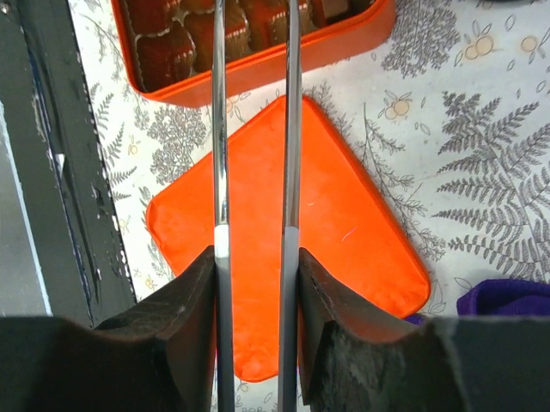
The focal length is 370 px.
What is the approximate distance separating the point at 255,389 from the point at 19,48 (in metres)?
0.410

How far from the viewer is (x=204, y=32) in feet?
0.858

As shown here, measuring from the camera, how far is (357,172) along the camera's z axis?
26.8 cm

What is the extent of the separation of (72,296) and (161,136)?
204 mm

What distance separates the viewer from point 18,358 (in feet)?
0.104

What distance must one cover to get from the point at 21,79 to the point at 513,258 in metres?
0.470

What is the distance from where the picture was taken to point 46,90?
0.365m

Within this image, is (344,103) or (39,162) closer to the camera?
(344,103)

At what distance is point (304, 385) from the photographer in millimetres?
115

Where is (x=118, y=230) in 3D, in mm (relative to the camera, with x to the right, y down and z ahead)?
(-154, 24, 357)

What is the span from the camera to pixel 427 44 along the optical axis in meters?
0.250

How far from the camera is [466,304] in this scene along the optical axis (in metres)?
0.242

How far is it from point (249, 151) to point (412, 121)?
0.120 metres

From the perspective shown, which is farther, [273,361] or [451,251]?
[273,361]

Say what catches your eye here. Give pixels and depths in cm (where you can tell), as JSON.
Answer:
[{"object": "orange box", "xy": [278, 56]}, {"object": "orange lid", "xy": [347, 223], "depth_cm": 27.4}]

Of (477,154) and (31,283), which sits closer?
(477,154)

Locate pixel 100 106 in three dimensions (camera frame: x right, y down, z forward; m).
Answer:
(-0.167, -0.095, 0.347)

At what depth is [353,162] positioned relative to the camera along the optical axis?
0.269 meters
